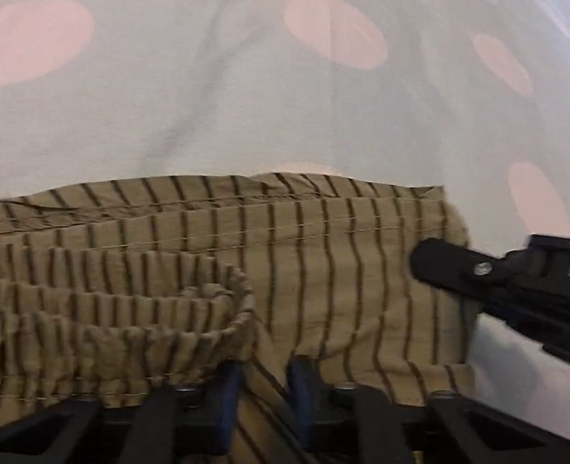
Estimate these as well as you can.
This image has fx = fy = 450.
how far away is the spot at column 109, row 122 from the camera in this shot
~0.196 m.
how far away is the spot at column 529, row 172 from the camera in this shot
~0.304 m.
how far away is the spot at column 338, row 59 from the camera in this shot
~0.273 m.
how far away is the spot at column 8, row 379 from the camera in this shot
~0.111 m.
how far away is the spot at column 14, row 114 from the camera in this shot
~0.180 m.
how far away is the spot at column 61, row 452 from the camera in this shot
~0.066 m.
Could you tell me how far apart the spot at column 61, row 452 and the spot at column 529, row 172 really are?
~0.337 m.
